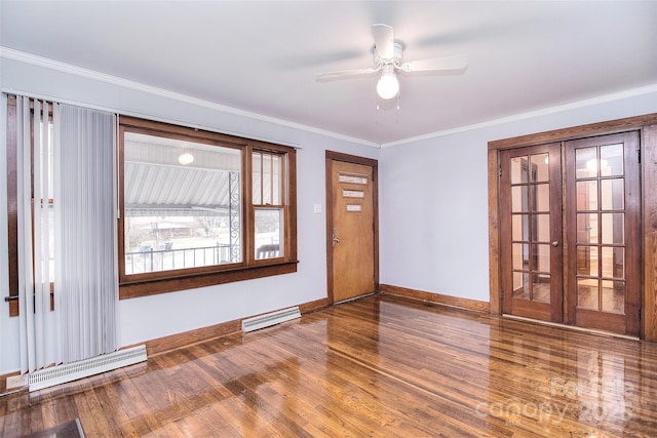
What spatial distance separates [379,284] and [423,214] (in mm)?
1424

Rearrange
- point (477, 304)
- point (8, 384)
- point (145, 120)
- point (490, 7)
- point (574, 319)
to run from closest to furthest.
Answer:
1. point (490, 7)
2. point (8, 384)
3. point (145, 120)
4. point (574, 319)
5. point (477, 304)

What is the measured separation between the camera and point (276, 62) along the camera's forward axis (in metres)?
2.58

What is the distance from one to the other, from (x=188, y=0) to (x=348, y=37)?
102 centimetres

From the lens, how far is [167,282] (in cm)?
312

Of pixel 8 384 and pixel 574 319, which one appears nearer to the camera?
pixel 8 384

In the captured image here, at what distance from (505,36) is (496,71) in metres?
0.56

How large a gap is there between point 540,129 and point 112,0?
426cm

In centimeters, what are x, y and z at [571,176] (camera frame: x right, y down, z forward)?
(275, -48, 364)

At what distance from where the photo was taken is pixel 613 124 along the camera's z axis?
3350 millimetres

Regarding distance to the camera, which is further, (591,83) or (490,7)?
(591,83)

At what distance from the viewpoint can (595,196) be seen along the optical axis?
3.51m

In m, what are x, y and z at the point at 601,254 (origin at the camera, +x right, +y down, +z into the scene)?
(2.96, 0.39, 3.49)

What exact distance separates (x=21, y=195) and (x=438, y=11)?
3.16m

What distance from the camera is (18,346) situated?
2.40 metres

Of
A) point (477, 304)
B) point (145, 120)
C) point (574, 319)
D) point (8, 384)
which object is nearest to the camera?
point (8, 384)

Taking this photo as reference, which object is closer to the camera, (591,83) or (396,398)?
(396,398)

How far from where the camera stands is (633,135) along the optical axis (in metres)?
3.29

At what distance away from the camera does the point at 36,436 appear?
1890 millimetres

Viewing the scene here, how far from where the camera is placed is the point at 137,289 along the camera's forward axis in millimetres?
2934

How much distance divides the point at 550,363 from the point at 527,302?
133 cm

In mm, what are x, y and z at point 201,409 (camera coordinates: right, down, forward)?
(-851, 1281, 2156)

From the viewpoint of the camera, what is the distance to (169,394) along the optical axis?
2.35 m
